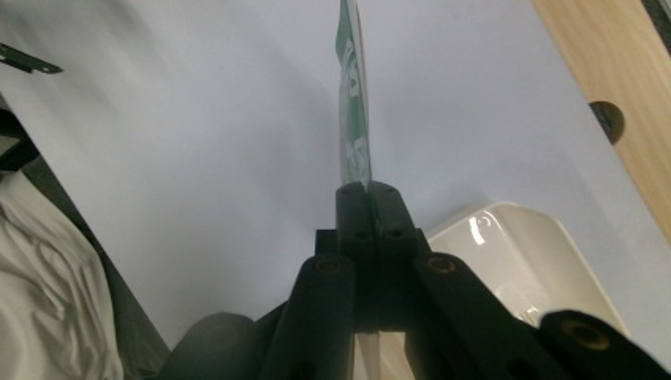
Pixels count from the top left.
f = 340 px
Which is more close to camera, the point at column 453, row 357 or the wooden strip at column 625, row 87?
point at column 453, row 357
How far from the camera would you say the tray at column 508, row 255 is in mm? No need to be exact. Just the number.
342
Depth of the point at column 244, row 301 from the viewer in mm? No need to be exact. Just the number.
371
Distance of the point at column 505, row 46 from the lens in mm? No need to be exact. Just the number.
323
What is the distance between the camera and the point at column 253, row 18 in mm? No need to be exact. Just the number.
336
Please report the distance between the lens and the point at column 261, row 228. [mm] No need to be exact. Just the number.
359
